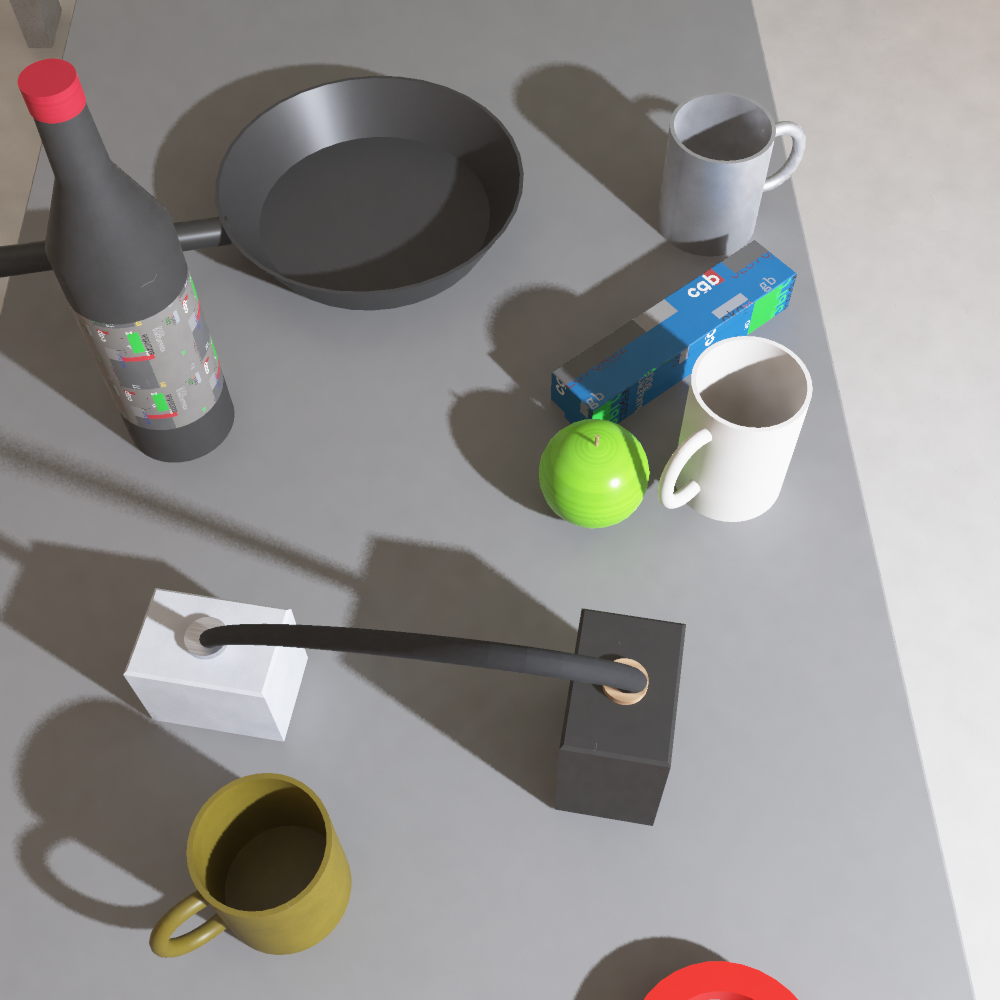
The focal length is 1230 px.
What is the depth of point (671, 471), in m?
0.767
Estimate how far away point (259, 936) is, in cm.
65.4
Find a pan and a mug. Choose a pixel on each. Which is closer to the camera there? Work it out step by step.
Pan: at (357, 193), depth ~ 100.4 cm
Mug: at (718, 190), depth ~ 90.9 cm
Compare the depths: 90.9 < 100.4
Answer: mug
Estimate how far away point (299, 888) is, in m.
0.706
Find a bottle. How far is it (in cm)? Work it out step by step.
Pixel: (126, 280)
Opposite edges: (61, 285), (175, 232)
Size in pixels = sqrt((175 - 61)**2 + (285 - 232)**2) = 126 px
Actual size ~ 7.4 cm
Depth = focal length * actual size / size in pixels = 1230 * 7.4 / 126 = 72.2 cm
